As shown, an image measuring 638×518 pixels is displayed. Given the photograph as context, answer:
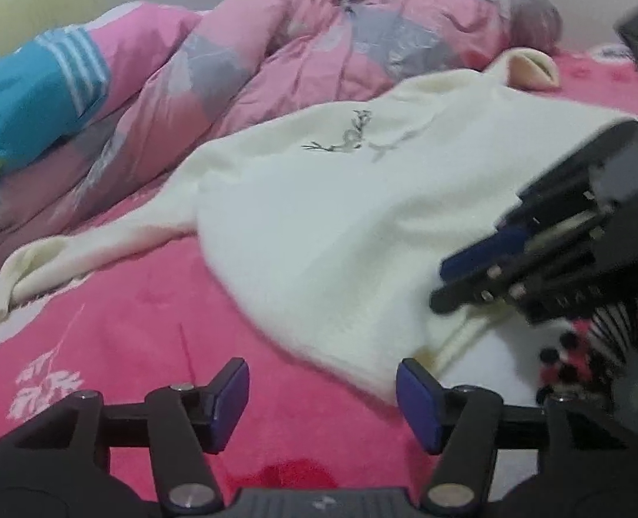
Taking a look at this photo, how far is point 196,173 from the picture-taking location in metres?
0.60

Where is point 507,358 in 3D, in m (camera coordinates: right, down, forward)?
(0.087, 0.046, 0.188)

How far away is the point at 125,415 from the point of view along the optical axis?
0.09 metres

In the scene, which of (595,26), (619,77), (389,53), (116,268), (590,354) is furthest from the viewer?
(595,26)

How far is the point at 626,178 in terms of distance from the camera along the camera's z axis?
0.485ft

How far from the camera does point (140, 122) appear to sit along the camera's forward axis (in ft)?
2.18

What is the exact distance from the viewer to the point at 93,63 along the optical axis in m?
0.60

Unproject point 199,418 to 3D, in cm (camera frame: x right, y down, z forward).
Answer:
(-2.8, 3.8, 9.8)

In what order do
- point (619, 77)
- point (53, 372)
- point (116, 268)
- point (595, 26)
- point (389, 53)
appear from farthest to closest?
point (595, 26)
point (389, 53)
point (619, 77)
point (116, 268)
point (53, 372)

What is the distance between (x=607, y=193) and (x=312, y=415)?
163mm

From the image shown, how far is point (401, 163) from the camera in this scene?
16.68 inches

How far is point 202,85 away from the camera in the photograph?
0.72 metres

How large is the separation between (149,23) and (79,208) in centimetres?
37.3

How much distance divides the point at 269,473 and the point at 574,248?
0.508 feet

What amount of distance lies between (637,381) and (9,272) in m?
0.61

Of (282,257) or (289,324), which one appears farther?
(282,257)

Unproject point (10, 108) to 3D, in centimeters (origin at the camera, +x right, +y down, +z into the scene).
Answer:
(-48.0, -23.5, 53.5)

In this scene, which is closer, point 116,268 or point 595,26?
point 116,268

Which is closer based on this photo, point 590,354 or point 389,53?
point 590,354

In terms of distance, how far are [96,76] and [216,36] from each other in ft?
0.89

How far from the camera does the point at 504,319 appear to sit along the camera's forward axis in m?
0.21

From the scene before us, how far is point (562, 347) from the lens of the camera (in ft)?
0.59

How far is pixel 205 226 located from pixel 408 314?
0.25 meters
